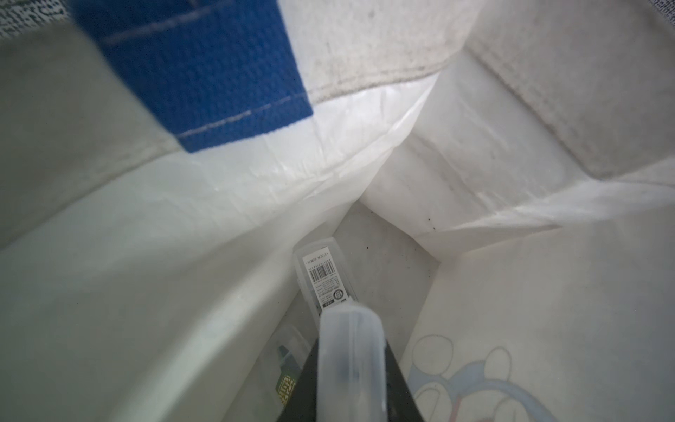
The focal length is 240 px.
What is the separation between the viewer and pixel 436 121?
105mm

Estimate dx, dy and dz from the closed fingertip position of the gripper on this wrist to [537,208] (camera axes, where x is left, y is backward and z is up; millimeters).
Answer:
(-85, -9, 53)

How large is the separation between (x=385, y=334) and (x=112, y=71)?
25.5 centimetres

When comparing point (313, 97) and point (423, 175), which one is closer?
point (313, 97)

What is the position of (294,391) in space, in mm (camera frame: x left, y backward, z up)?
(14, -66, -46)

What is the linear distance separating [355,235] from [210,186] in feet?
0.65

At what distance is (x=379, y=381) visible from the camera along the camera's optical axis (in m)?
0.07

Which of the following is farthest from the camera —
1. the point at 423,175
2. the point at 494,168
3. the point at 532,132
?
the point at 423,175

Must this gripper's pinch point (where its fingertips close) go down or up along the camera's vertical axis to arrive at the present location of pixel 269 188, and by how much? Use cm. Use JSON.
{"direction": "up", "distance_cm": 6.0}

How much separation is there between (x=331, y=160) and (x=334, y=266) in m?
0.12

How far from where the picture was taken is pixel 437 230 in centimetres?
18.3

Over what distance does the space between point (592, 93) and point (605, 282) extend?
0.09 meters

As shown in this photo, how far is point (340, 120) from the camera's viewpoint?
76mm

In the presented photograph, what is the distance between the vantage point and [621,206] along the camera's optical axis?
0.10 meters

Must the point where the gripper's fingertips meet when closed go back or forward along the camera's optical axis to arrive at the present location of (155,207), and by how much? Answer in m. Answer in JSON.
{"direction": "back", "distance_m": 0.026}

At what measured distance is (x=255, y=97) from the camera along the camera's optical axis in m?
0.06

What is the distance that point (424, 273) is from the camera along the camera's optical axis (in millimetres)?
264

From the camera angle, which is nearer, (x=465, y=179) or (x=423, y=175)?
(x=465, y=179)

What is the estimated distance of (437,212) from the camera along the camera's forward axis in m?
0.16

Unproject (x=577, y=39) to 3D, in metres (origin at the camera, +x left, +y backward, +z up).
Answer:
(-0.060, -0.061, 0.043)

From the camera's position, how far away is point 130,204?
64 millimetres

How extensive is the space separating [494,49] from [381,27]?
1.55 inches

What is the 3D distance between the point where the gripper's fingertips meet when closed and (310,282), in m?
0.10

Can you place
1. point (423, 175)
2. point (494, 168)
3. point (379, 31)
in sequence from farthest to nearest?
point (423, 175)
point (494, 168)
point (379, 31)

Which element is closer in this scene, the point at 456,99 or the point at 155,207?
the point at 155,207

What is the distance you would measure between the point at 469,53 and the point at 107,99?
0.10 m

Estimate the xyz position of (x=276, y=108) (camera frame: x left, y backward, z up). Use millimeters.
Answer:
(18, -64, 27)
